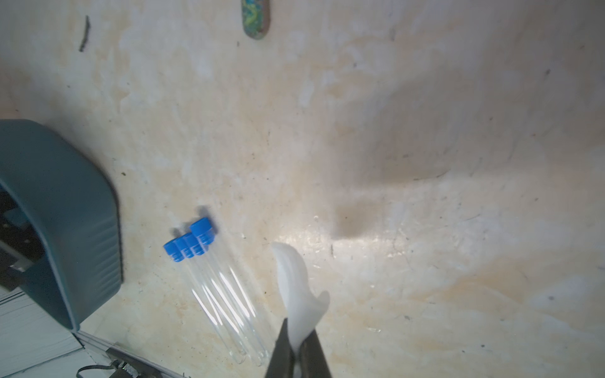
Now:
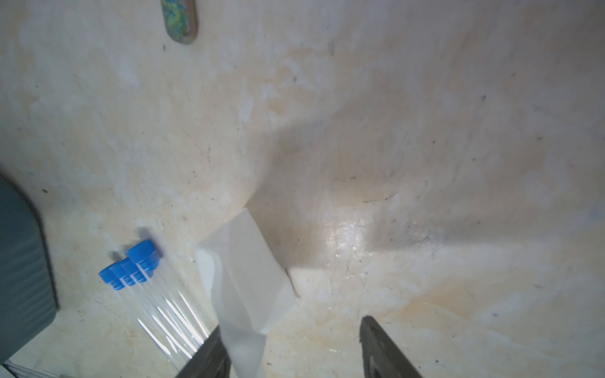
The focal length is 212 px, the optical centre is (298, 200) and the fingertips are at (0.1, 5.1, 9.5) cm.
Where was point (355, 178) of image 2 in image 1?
[408, 157]
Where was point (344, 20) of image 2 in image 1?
[406, 8]
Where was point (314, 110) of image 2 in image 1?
[372, 92]
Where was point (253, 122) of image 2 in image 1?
[312, 106]
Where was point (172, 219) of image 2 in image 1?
[229, 198]
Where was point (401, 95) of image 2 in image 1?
[459, 74]
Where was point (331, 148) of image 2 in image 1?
[385, 128]
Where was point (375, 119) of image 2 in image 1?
[431, 99]
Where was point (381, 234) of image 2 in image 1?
[430, 211]
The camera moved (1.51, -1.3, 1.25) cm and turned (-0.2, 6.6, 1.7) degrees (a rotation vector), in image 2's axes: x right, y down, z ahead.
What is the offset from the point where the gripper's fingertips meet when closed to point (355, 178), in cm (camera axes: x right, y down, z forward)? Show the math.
In image 1: (408, 157)
Lens distortion: small
Corrected for the turn = (408, 157) rotated by (0.2, -6.6, -1.7) degrees = (377, 156)
Parallax in x = 377 − 355 = 22 px
Pixels from centre = 377 − 298 = 79 px
Depth = (focal length × move right − pixels from centre × move ahead) ÷ parallax = (212 × 1.51 − 79 × 1.25) ÷ 22 = (320.12 − 98.75) ÷ 22 = 221.37 ÷ 22 = 10.1 cm
Right of the camera = (x − centre x) × depth ÷ focal length = (355 − 298) × 10.1 ÷ 212 = 2.7 cm
Down from the camera = (y − centre y) × depth ÷ focal length = (178 − 200) × 10.1 ÷ 212 = -1.0 cm
From the fingertips = (right, down, depth) − fingertips = (2.7, -1.0, 10.1) − (0.1, 5.1, 9.5) = (2.6, -6.1, 0.6) cm
Between the fingers? no
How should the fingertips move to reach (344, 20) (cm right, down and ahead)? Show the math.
In image 1: (406, 8)
Lens distortion: small
Corrected for the turn = (406, 8) rotated by (0.2, -6.6, -1.7) degrees = (372, 13)
Parallax in x = 372 − 344 = 28 px
Pixels from centre = 372 − 298 = 74 px
Depth = (focal length × move right − pixels from centre × move ahead) ÷ parallax = (212 × 1.51 − 74 × 1.25) ÷ 28 = (320.12 − 92.5) ÷ 28 = 227.62 ÷ 28 = 8.1 cm
Right of the camera ≈ 1.8 cm
Down from the camera ≈ -6.4 cm
From the fingertips = (right, down, depth) − fingertips = (1.8, -6.4, 8.1) − (0.1, 5.1, 9.5) = (1.7, -11.5, -1.4) cm
Between the fingers? no
